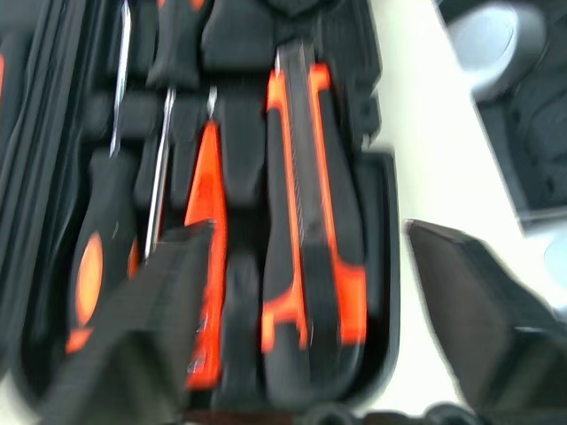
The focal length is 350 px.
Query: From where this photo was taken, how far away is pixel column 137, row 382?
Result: around 66 mm
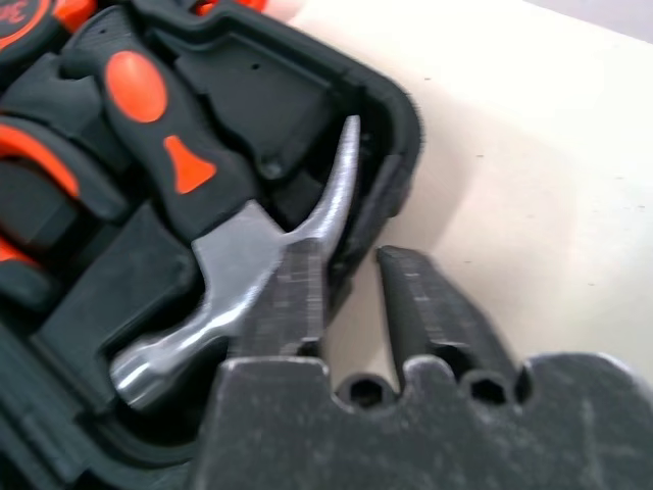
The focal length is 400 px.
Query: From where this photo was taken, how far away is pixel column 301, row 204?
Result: around 129 mm
